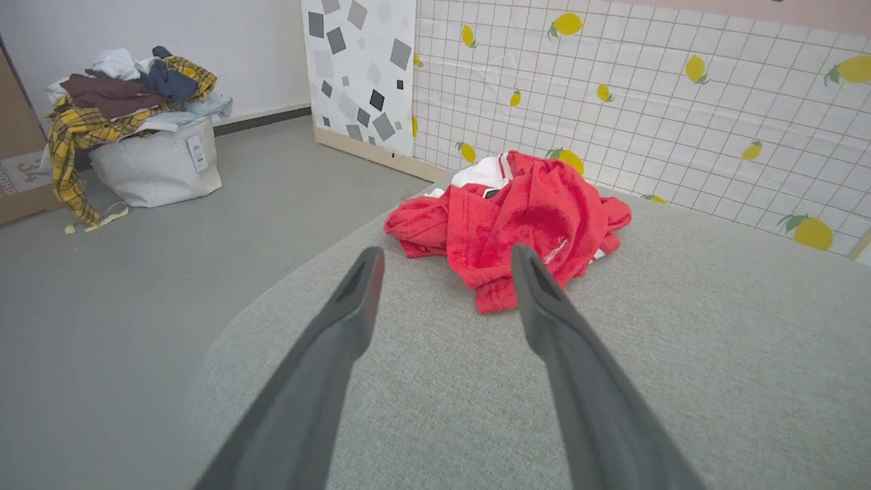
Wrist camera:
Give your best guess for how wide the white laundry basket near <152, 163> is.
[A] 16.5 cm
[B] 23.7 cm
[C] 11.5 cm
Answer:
[B]
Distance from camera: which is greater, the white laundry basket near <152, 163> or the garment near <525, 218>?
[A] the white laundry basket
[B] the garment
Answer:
[A]
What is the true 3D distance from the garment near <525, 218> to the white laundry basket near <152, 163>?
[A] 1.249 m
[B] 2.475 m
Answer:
[A]
